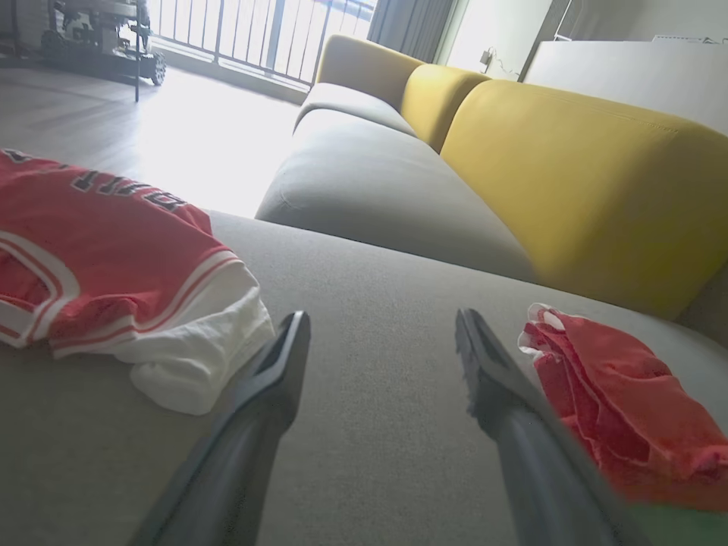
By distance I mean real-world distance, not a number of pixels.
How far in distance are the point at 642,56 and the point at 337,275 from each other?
127.2 centimetres

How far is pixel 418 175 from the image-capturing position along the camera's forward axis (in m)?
0.95

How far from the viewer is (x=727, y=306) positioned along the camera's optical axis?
686 mm

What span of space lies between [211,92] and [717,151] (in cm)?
317.6

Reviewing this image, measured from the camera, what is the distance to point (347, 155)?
937 millimetres

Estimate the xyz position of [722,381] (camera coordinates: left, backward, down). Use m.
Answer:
(-0.469, -0.441, 0.141)

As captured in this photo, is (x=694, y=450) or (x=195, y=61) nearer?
(x=694, y=450)

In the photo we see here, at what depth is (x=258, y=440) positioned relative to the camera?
70 mm

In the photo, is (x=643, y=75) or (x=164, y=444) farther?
(x=643, y=75)

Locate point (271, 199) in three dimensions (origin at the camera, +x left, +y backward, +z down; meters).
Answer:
(0.169, -0.694, -0.136)

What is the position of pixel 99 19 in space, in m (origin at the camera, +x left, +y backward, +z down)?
(1.661, -2.362, -1.598)

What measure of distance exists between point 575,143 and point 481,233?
0.31 m

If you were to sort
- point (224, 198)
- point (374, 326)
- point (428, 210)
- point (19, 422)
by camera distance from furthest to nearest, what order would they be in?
point (224, 198) > point (428, 210) > point (374, 326) > point (19, 422)

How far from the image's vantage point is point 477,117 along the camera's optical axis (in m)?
1.36

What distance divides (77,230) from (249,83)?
380.1 cm

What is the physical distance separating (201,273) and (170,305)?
0.04 metres

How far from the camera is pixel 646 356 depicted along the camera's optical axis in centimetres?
29.1

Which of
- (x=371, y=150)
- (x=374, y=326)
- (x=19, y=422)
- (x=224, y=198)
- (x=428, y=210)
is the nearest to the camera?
(x=19, y=422)

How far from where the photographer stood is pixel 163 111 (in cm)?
213.8

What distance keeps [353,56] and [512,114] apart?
6.303ft

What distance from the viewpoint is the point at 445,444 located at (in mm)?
246

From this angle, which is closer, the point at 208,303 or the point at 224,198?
the point at 208,303

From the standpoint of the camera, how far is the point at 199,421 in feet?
0.71
